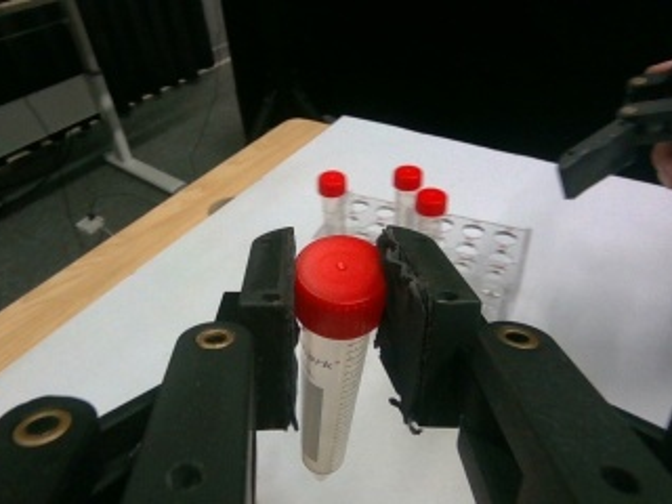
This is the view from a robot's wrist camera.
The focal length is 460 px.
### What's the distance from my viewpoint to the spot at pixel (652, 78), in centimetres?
26.0

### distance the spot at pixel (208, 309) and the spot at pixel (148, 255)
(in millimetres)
140

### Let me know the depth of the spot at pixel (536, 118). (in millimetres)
962

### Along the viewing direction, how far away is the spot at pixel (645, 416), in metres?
0.324

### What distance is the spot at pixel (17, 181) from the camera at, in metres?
1.787

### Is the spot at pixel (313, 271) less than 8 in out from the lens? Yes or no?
Yes

